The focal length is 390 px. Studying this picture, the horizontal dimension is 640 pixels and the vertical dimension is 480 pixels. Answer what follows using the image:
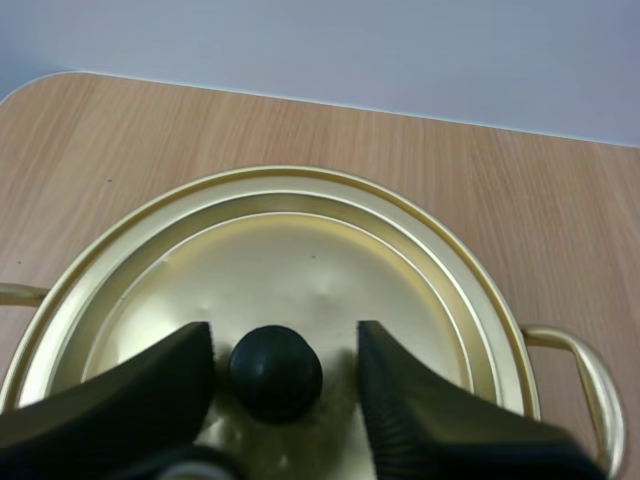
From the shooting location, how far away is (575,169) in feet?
0.877

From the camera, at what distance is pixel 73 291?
5.15 inches

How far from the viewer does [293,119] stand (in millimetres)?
269

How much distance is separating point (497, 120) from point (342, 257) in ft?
0.646

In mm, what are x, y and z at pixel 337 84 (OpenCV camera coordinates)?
(7, -104, 260)

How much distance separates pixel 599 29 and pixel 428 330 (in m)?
0.197

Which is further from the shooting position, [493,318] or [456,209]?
[456,209]

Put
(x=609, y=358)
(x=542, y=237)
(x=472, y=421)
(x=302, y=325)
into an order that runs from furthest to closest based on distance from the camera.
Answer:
1. (x=542, y=237)
2. (x=609, y=358)
3. (x=302, y=325)
4. (x=472, y=421)

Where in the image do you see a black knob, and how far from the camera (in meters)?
(277,373), 0.107 meters

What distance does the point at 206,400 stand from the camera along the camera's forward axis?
0.110 metres

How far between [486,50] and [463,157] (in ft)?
0.221

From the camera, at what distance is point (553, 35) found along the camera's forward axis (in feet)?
0.699

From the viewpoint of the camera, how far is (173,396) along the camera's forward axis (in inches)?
3.63

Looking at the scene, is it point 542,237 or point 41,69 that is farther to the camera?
point 41,69

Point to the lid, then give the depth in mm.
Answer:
(301, 251), 141 mm

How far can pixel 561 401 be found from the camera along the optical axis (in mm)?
200

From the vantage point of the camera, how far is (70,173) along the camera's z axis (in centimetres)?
23.9

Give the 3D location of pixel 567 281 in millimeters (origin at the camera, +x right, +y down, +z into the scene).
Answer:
(143, 25, 230)

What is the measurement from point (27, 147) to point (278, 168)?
0.636 ft
